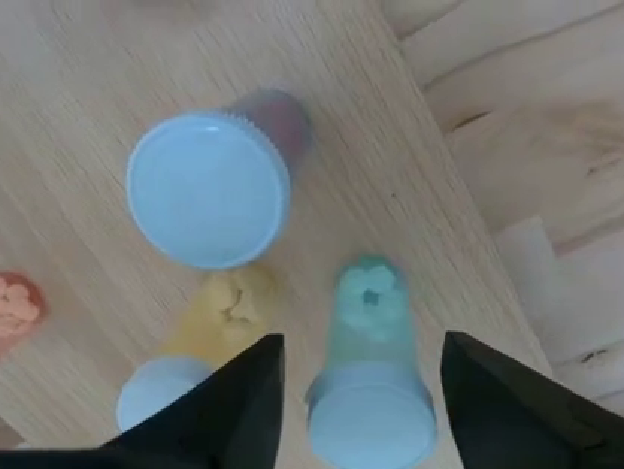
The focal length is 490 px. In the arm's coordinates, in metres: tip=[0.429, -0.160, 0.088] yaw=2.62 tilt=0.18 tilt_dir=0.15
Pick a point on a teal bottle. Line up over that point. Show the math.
Teal bottle: pixel (369, 371)
Spot straight below the gripper: (367, 351)
Gap right in the picture ~ 0.000 m
Gap up in the picture ~ 0.004 m
Picture right, in the arm's axes = (cos(yaw), sin(yaw)) = (cos(2.62), sin(2.62)) = (-0.867, 0.498)
Picture up, in the arm's axes = (-sin(yaw), cos(yaw)) = (-0.498, -0.867)
Move = gap right * picture right + gap up * picture up = 0.000 * (-0.867, 0.498) + 0.004 * (-0.498, -0.867) = (-0.002, -0.003) m
Goal = tip + move = (0.429, -0.160) + (-0.002, -0.003) = (0.427, -0.163) m
Length of the move = sqrt((-0.002)**2 + (-0.003)**2) = 0.004 m
Lined up to begin with (within 0.02 m)? 0.004 < 0.02, so yes
